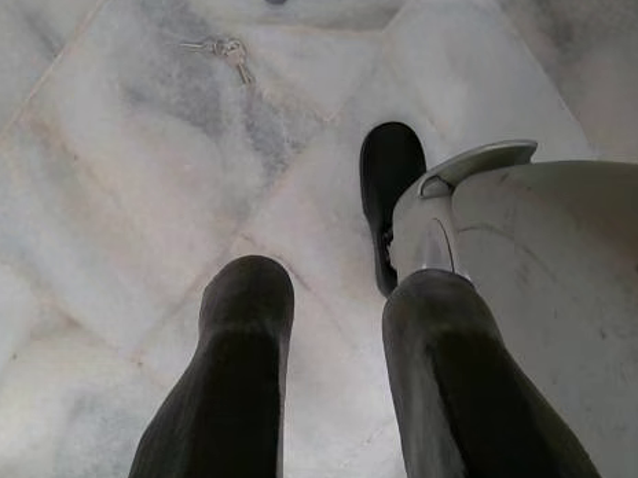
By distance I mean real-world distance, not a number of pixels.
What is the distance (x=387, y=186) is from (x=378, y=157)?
0.115 ft

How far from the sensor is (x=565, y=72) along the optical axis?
1.983 ft

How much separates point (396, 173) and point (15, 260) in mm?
440

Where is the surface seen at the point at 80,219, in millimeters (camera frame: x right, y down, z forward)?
(-270, -23, 619)

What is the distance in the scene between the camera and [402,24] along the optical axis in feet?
1.965

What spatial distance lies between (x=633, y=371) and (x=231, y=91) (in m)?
0.550

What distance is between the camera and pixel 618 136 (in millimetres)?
611

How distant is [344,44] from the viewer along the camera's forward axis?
600 mm

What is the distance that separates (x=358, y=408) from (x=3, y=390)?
0.424 m

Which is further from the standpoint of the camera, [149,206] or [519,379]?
[149,206]

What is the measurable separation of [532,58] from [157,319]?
1.642 ft

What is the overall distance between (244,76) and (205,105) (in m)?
0.052

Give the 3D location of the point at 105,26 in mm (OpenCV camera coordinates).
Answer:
(-228, -226, 595)

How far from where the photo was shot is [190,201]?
24.32 inches

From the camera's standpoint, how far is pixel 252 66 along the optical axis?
1.975 ft

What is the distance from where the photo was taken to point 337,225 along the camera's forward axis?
621 mm

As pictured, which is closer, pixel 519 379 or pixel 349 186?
pixel 519 379

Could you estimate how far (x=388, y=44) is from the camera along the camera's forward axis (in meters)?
0.601

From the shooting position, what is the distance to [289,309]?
96mm

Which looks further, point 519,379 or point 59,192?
point 59,192

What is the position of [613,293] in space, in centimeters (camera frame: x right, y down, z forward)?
(6.5, 1.2, 12.3)
